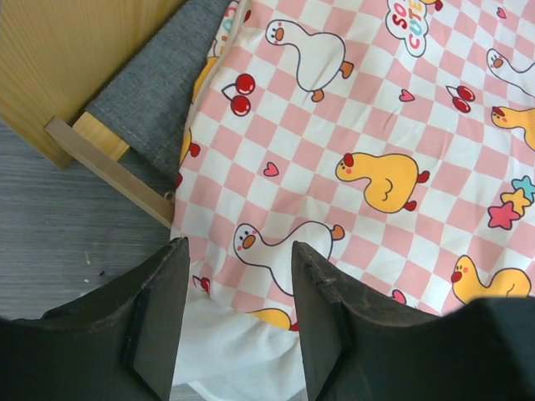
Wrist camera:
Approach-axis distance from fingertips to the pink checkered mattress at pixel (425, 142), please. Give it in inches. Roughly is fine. 3 in
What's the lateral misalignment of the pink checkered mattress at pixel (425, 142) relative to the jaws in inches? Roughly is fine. 4 in right
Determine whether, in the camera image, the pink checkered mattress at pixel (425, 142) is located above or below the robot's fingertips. above
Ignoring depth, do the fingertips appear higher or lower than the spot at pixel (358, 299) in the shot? higher
